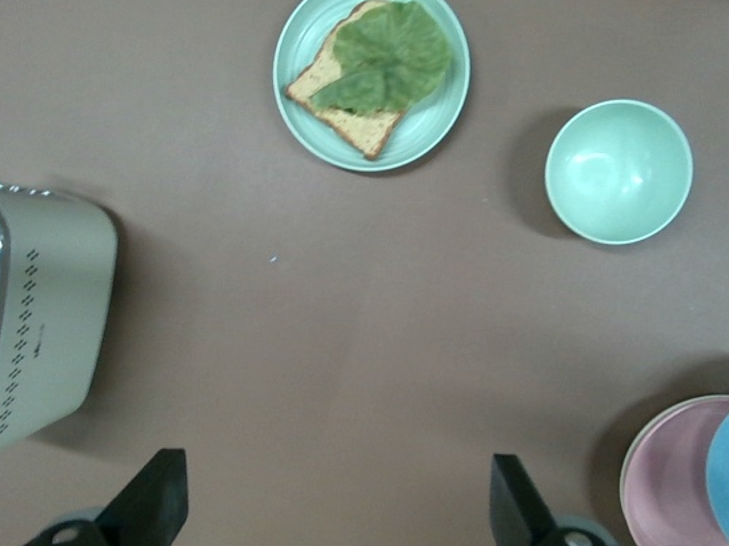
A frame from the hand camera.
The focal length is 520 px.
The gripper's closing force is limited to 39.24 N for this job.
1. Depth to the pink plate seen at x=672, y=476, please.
0.520m, roughly.
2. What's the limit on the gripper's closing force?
39.24 N
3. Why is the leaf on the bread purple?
It's green, not purple.
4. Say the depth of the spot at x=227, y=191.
Roughly 0.566m from the viewpoint.
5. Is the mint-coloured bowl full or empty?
The mint-coloured bowl is empty.
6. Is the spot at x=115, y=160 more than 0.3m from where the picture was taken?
yep
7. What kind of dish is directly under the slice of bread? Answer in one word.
Plate
